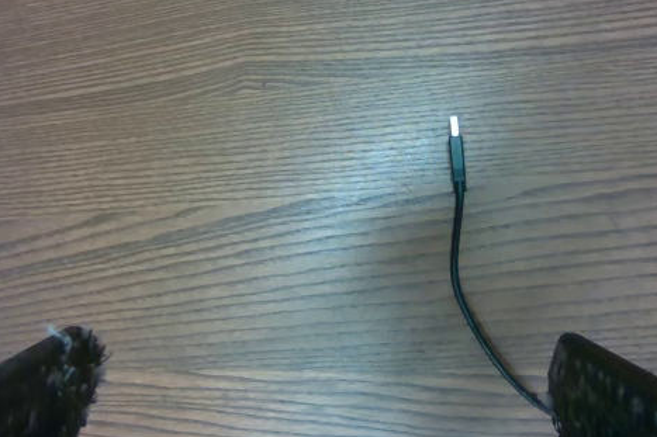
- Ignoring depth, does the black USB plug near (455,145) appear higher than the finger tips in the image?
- yes
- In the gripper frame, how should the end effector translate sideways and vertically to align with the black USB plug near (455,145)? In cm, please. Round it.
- 8 cm to the right and 3 cm down
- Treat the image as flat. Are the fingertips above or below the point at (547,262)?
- below
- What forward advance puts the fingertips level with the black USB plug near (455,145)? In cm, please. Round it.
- 21 cm
